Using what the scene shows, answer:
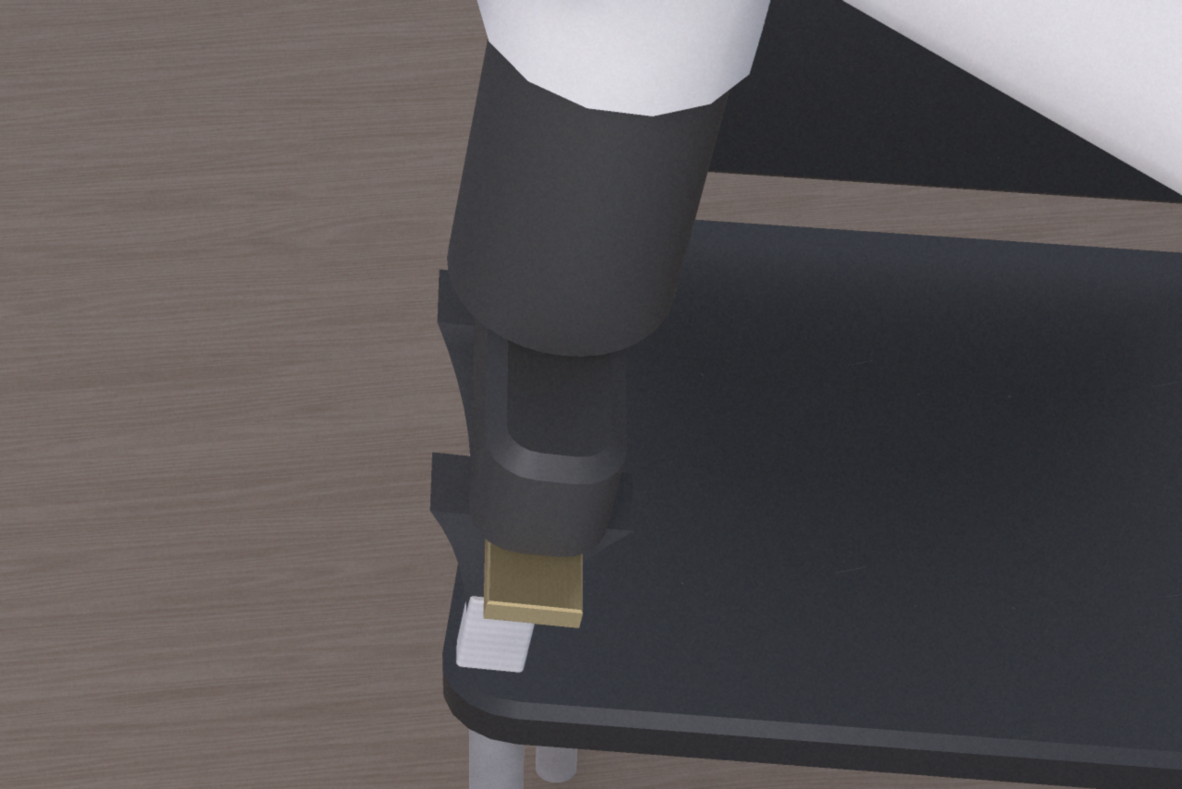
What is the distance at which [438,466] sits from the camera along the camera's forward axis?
703 mm

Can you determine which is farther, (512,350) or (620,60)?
(512,350)

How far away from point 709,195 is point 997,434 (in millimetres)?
966

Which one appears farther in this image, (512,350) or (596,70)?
(512,350)

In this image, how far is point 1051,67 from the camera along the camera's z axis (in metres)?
0.484

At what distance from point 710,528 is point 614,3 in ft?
3.671

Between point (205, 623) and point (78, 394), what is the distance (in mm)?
277

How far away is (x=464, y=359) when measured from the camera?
0.741 meters

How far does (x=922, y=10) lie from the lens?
0.508 m

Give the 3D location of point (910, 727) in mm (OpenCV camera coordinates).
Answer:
(157, 164, 1598)

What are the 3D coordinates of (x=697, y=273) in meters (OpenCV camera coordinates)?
(0.062, -0.070, 1.875)

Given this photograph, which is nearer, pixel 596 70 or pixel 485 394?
pixel 596 70

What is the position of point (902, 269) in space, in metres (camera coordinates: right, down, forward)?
(0.181, -0.073, 1.883)

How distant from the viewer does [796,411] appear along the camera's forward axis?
5.847ft

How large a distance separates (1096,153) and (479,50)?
1110 millimetres

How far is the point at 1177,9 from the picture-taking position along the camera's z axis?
0.457 metres

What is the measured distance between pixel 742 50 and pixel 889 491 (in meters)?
1.124

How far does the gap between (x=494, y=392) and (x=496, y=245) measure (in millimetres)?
32

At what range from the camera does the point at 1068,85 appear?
1.582ft

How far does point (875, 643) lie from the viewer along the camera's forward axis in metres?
1.643

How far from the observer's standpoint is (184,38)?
287.5 centimetres
